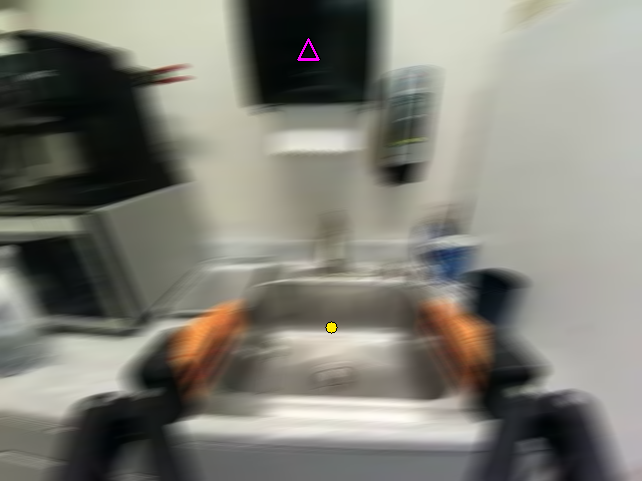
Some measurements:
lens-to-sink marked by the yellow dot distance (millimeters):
859
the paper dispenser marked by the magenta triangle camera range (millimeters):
489
